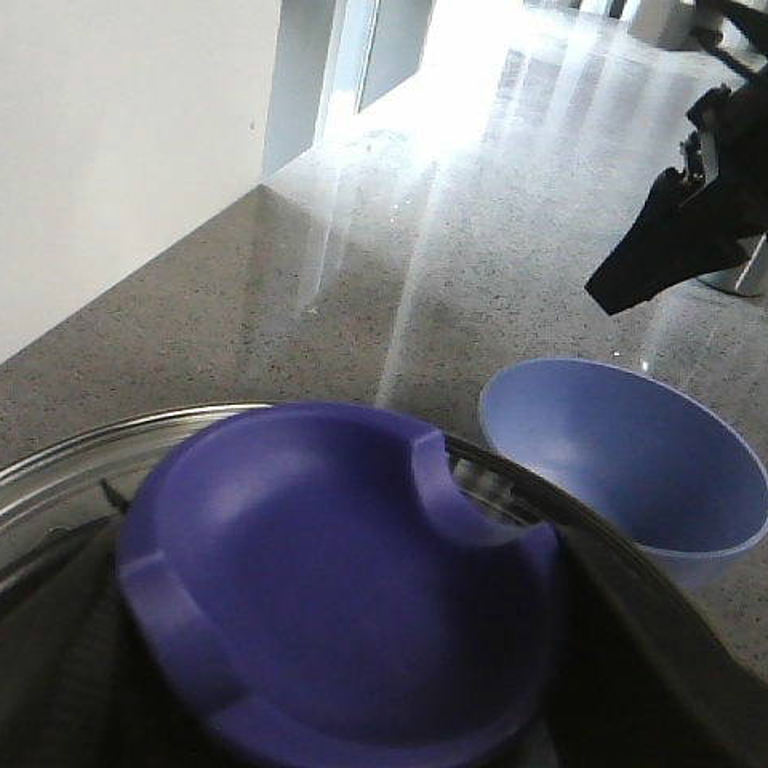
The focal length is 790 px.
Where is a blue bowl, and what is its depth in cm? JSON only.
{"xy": [608, 432], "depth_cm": 47.1}
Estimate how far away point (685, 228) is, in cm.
37.5
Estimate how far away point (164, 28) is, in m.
0.506
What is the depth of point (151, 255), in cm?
59.7
